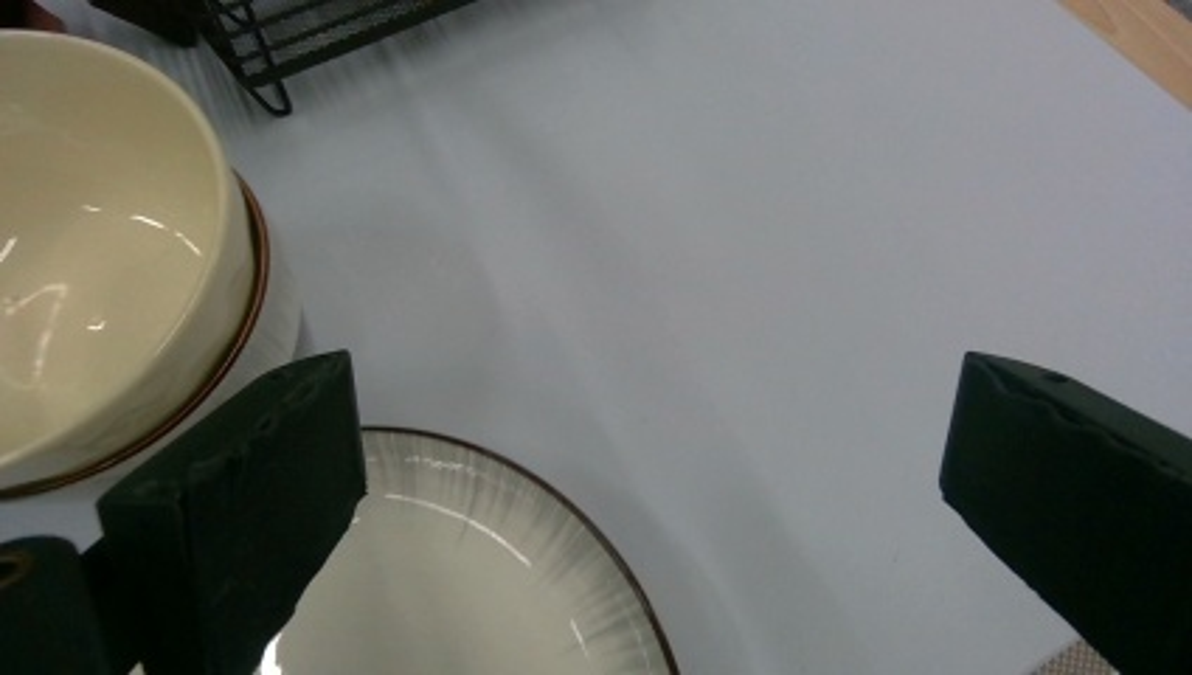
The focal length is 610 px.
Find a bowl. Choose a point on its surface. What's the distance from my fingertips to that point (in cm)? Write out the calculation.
Where the fingertips would meet: at (642, 372), depth ≈ 11.2 cm
Bowl: at (113, 254), depth ≈ 19.7 cm
Forward = object depth - fingertip depth = 19.7 - 11.2 = 8.5 cm
Right of the fingertips ≈ -16.5 cm
Down from the fingertips ≈ -3.3 cm
Total distance = √(forward² + right² + down²) = √(8.5² + (-16.5)² + (-3.3)²) = 18.9 cm
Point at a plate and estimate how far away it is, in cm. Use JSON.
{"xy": [482, 577], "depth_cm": 18.7}
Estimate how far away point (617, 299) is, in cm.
24.1
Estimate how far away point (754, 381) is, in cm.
22.8
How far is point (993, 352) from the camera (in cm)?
23.2
